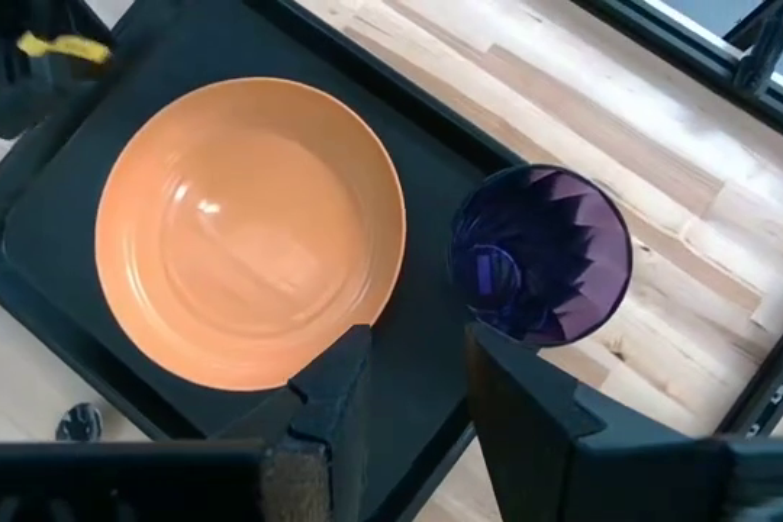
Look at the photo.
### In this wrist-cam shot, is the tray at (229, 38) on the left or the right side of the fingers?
left

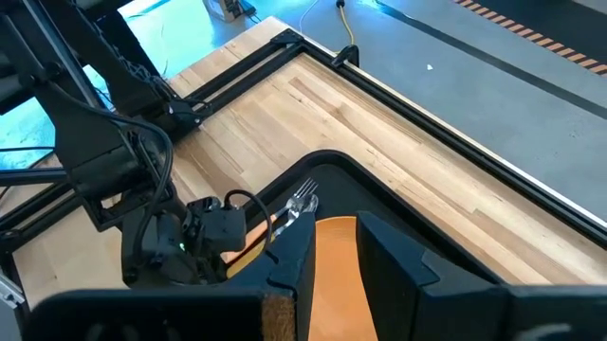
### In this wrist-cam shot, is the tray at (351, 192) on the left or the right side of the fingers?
right

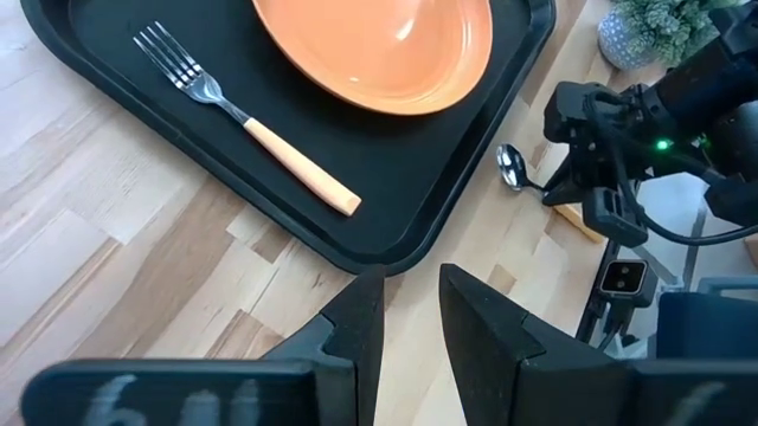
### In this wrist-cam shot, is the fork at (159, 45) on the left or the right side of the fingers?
left

